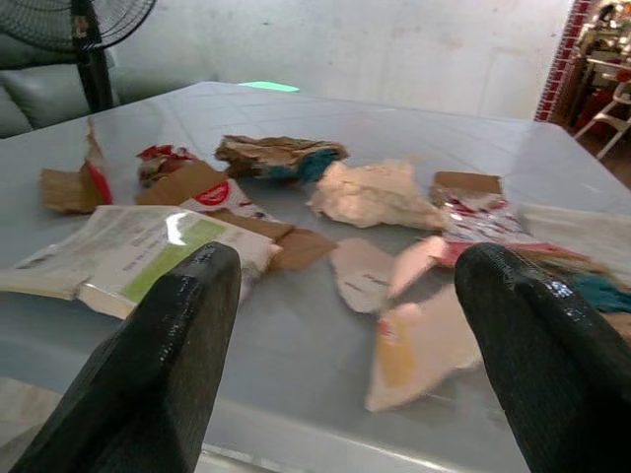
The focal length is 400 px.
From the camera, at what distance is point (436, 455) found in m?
0.169

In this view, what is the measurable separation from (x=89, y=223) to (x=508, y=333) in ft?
0.929

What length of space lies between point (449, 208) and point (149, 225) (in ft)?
0.820

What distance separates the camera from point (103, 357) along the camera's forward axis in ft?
0.198

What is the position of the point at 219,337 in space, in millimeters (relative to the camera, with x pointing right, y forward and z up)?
(-20, 83, -22)

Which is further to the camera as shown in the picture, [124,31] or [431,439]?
[124,31]

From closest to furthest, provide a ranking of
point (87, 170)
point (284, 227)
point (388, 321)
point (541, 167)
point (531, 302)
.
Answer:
point (531, 302)
point (388, 321)
point (284, 227)
point (87, 170)
point (541, 167)

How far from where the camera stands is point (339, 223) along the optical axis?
0.342 m

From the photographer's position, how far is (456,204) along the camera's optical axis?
374 mm

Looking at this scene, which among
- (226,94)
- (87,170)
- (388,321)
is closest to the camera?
(388,321)

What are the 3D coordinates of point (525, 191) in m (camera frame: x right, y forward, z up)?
(0.235, 0.448, 0.046)

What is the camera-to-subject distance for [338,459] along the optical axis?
0.181 metres

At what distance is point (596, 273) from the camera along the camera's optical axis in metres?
0.243

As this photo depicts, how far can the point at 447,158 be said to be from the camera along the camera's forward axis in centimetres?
54.5

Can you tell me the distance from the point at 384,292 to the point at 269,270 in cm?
7.7

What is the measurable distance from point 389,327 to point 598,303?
11.6cm

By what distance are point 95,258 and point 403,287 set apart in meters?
0.185

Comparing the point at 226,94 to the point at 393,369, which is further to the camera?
the point at 226,94

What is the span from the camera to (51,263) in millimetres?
230

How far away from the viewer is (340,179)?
33.7cm

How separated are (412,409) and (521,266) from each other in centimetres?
12.8

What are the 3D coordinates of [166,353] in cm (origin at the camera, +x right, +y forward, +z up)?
(-2.2, 5.9, -1.8)
